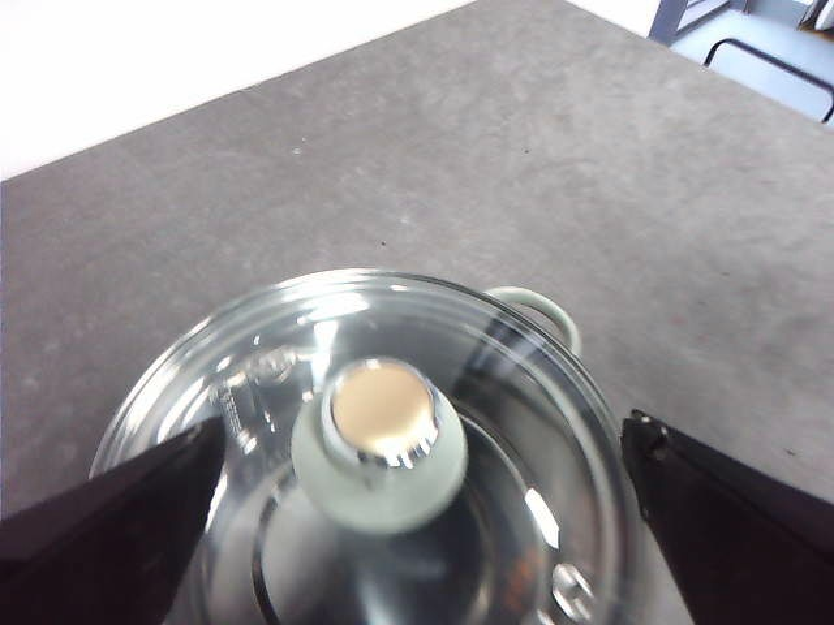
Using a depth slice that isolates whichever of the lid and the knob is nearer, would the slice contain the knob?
Yes
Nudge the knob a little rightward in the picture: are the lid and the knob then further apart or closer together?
Closer together
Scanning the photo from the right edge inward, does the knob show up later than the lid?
Yes
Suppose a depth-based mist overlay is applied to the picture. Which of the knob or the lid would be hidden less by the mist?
The knob
